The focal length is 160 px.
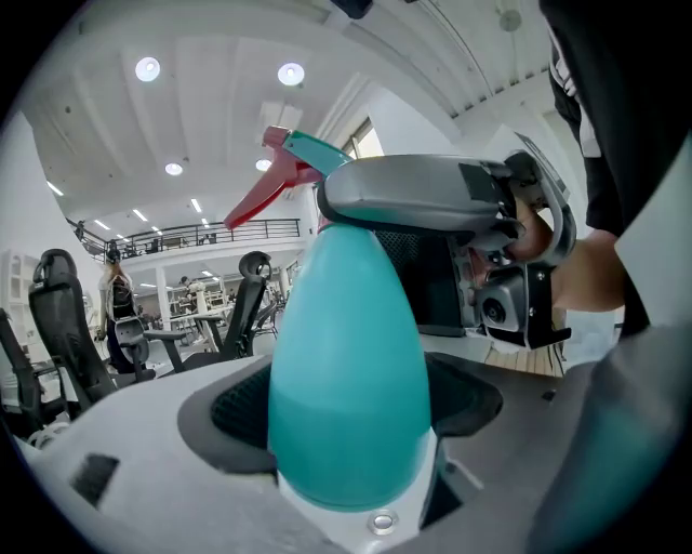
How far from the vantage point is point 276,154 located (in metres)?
0.119

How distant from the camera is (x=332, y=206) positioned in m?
0.072

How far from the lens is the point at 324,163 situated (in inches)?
4.47
